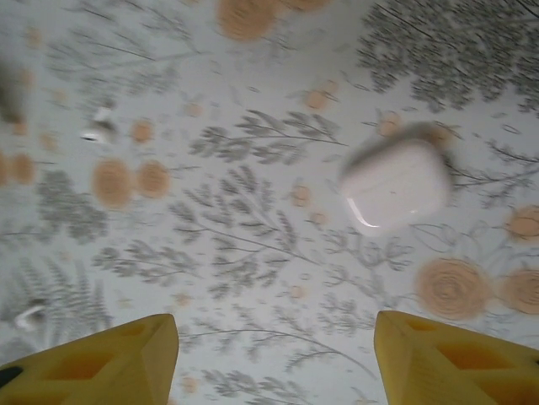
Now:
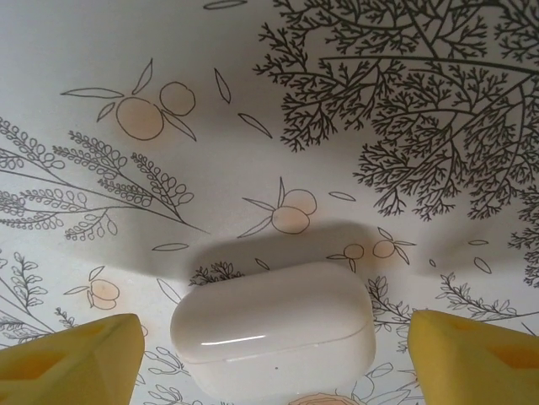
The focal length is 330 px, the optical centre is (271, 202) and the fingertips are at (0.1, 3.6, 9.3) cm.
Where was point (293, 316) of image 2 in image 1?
[393, 157]
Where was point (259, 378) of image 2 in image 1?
[385, 203]
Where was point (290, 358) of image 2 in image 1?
[397, 182]
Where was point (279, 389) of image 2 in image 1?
[400, 213]
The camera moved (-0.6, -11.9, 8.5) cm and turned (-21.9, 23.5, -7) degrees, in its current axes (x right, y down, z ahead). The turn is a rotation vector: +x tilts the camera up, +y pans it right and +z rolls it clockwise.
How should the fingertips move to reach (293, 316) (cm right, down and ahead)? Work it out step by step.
Same point in image 1: (393, 157)
Lens distortion: small
Corrected for the turn = (393, 157) rotated by (21.9, -23.5, 7) degrees = (270, 30)
Shift in y = 30 − 316 = -286 px
Pixels from centre = 30 − 202 = -172 px
Depth = (focal length × move down − pixels from centre × move ahead) / shift = (330 × (-11.9) − (-172) × 8.5) / (-286) = (-3927 − (-1462)) / (-286) = -2465 / (-286) = 8.6 cm
Right of the camera = (x − centre x) × depth / focal length = (293 − 271) × 8.6 / 330 = 0.6 cm
Down from the camera = (y − centre y) × depth / focal length = (316 − 202) × 8.6 / 330 = 3.0 cm
From the fingertips = (right, down, depth) − fingertips = (0.6, 3.0, 8.6) − (0.1, 3.6, 9.3) = (0.5, -0.6, -0.7) cm
Would the fingertips close on that exact spot? yes
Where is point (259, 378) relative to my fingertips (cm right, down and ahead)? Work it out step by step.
Same point in image 1: (385, 203)
Lens distortion: small
Corrected for the turn = (385, 203) rotated by (21.9, -23.5, 7) degrees = (254, 79)
Shift in y = 79 − 378 = -299 px
Pixels from centre = 79 − 202 = -123 px
Depth = (focal length × move down − pixels from centre × move ahead) / shift = (330 × (-11.9) − (-123) × 8.5) / (-299) = (-3927 − (-1045.5)) / (-299) = -2881.5 / (-299) = 9.6 cm
Right of the camera = (x − centre x) × depth / focal length = (259 − 271) × 9.6 / 330 = -0.3 cm
Down from the camera = (y − centre y) × depth / focal length = (378 − 202) × 9.6 / 330 = 5.1 cm
From the fingertips = (right, down, depth) − fingertips = (-0.3, 5.1, 9.6) − (0.1, 3.6, 9.3) = (-0.4, 1.5, 0.3) cm
Would the fingertips close on that exact spot? maybe
